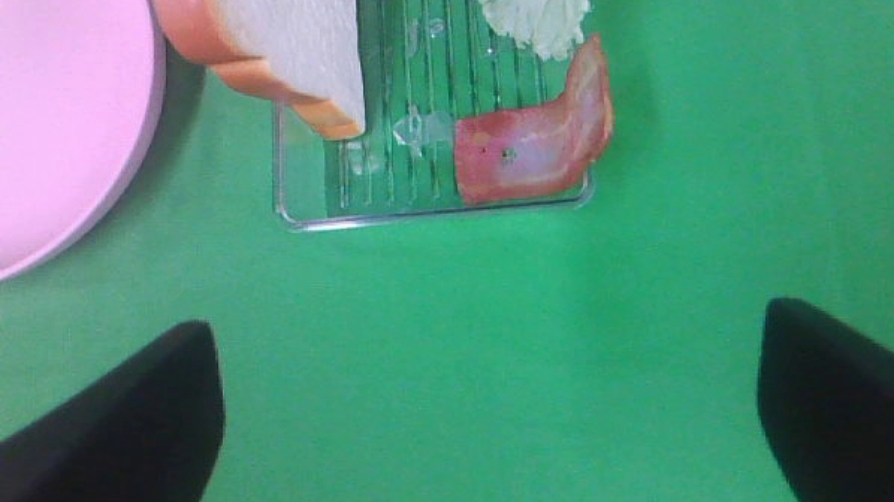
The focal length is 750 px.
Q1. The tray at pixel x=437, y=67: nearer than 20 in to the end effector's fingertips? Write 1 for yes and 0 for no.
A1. 1

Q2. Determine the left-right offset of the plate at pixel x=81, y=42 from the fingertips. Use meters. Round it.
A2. 0.19 m left

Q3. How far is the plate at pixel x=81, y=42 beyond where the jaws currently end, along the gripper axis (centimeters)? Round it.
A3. about 27 cm

